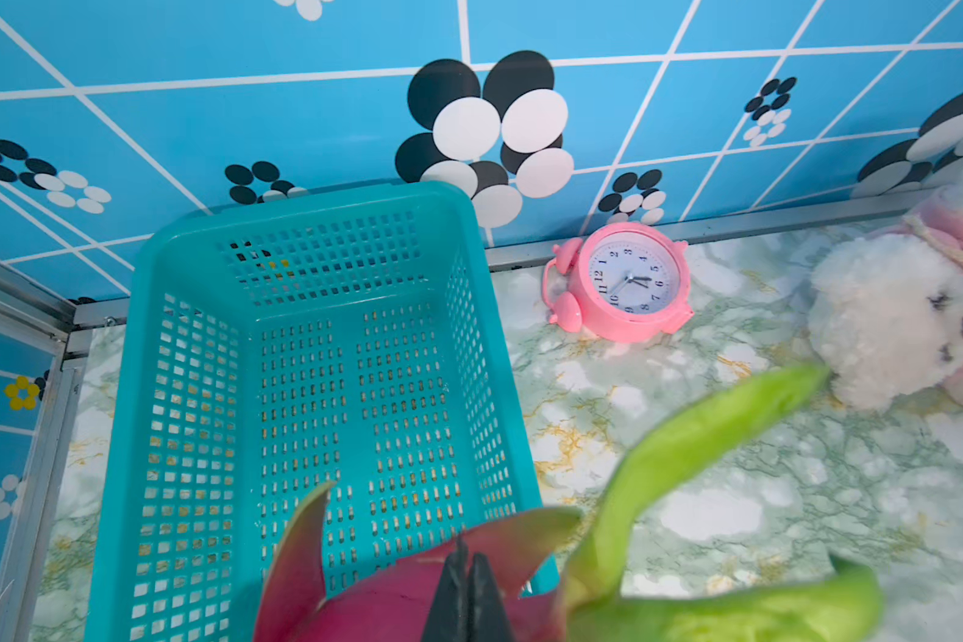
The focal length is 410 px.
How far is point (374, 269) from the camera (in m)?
0.386
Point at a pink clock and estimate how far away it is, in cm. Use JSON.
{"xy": [628, 272], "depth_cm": 39.2}
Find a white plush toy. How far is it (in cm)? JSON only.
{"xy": [916, 316], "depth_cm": 31.1}
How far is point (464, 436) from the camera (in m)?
0.364
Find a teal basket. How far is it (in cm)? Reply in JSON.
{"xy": [315, 356], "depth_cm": 39.5}
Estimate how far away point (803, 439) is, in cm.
36.3
